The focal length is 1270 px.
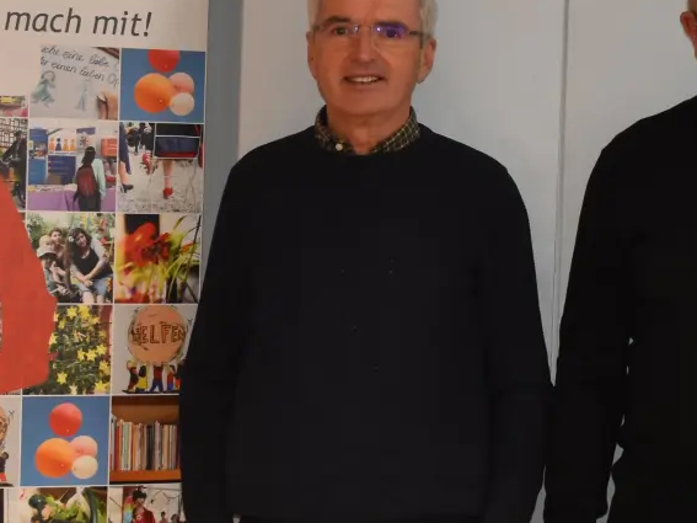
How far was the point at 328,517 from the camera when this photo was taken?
1.97m

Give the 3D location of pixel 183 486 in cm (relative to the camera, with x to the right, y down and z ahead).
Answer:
(-27, 37, 210)

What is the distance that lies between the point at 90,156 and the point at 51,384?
0.46m

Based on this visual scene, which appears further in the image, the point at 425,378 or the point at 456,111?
the point at 456,111

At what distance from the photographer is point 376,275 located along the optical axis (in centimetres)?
203

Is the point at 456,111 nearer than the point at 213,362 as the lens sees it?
No

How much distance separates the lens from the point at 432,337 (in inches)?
79.5

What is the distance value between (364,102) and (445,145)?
17 cm

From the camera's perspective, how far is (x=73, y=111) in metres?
2.51

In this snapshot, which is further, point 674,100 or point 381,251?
point 674,100

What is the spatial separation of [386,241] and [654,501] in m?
0.57

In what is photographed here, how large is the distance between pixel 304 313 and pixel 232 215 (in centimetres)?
24

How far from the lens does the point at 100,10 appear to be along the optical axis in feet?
8.24

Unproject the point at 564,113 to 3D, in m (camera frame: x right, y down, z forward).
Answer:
(0.43, -0.29, 2.54)

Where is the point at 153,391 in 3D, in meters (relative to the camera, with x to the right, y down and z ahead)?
(-0.39, 0.26, 2.54)

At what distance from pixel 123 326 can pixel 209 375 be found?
46 centimetres

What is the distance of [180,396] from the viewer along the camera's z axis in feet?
7.44

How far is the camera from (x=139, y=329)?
8.31 feet

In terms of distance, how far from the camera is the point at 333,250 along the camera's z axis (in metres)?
2.04

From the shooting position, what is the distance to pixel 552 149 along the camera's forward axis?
254 centimetres

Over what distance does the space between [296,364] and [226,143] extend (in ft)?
4.66
